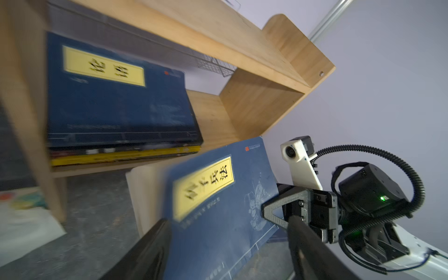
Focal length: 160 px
Before I pick it up, is the yellow label at (86, 63) wider than 0.06 m? (yes/no) Answer: No.
How far into the scene is the navy book at (119, 100), counting from the camera? Answer: 0.224 m.
Tell me how far into the scene the yellow label at (86, 63) sits, measured from the camera. Answer: 0.208 m.
